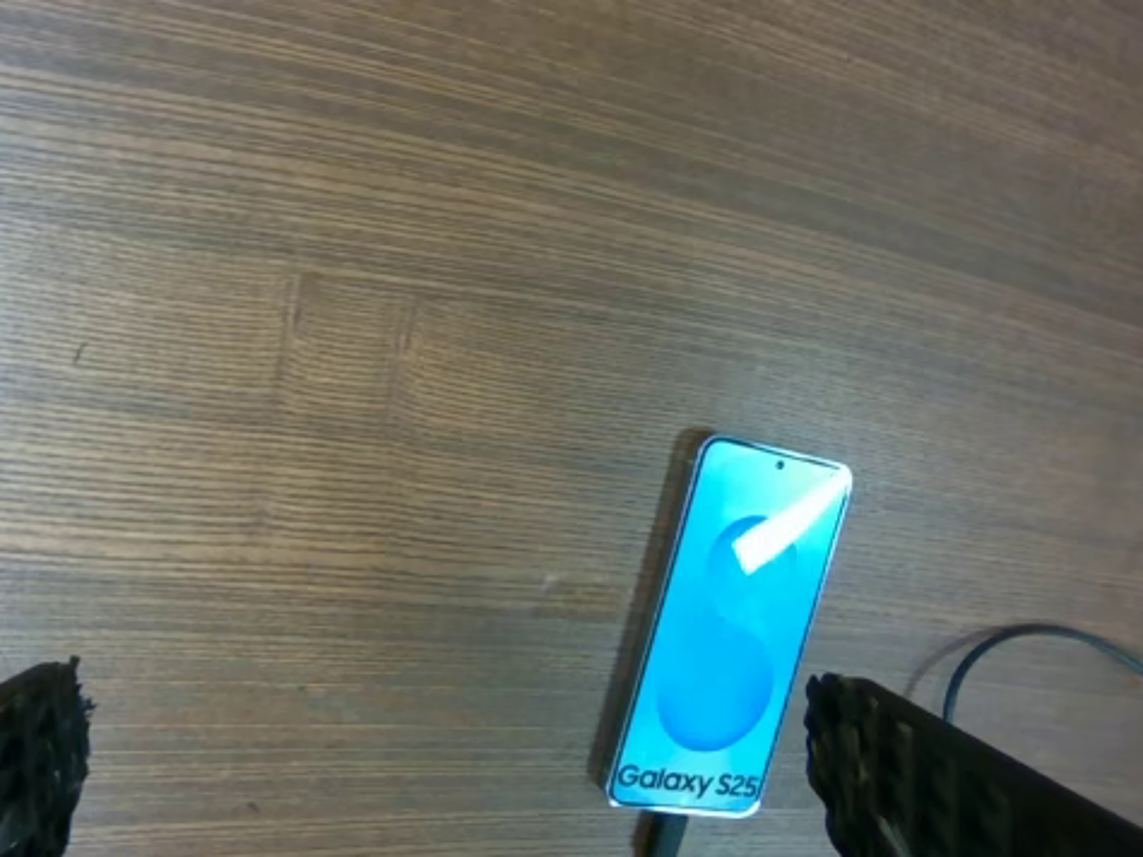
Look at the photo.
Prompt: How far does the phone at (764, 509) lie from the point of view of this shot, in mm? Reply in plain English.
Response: The estimated depth of the phone at (764, 509) from the camera is 295 mm.

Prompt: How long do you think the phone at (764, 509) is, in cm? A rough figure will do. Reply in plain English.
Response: The estimated length of the phone at (764, 509) is 15 cm.

